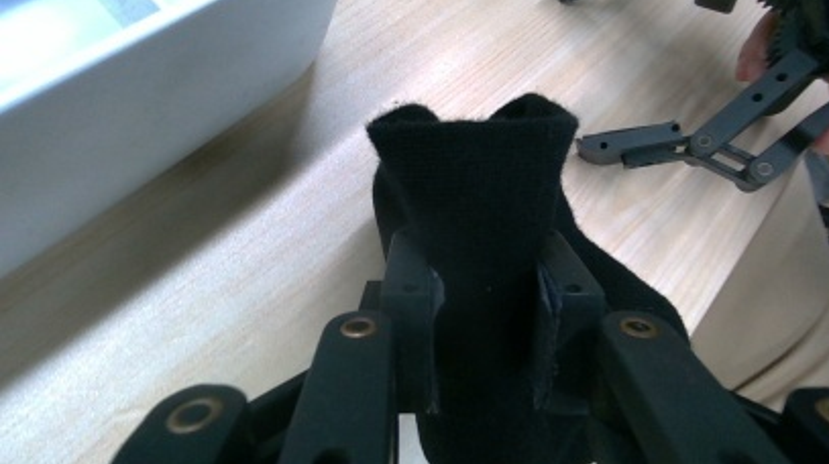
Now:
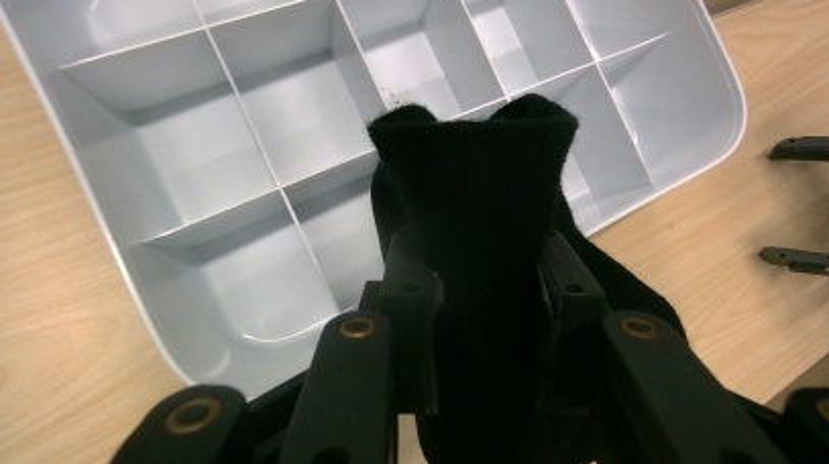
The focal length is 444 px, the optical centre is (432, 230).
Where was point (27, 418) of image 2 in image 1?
out of view
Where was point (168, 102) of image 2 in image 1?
out of view
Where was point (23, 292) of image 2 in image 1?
out of view
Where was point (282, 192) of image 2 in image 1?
out of view
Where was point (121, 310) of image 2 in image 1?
out of view
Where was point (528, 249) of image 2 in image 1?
on the gripper
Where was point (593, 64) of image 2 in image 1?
out of view
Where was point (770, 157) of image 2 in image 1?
out of view
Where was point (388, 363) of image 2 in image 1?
on the gripper
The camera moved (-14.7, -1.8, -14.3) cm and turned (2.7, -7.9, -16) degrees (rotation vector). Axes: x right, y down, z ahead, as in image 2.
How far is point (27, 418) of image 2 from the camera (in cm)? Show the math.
In image 1: out of view, so can't triangulate
Depth ≈ 20.8 cm
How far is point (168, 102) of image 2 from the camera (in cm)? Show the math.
In image 1: out of view, so can't triangulate
Depth ≈ 23.5 cm
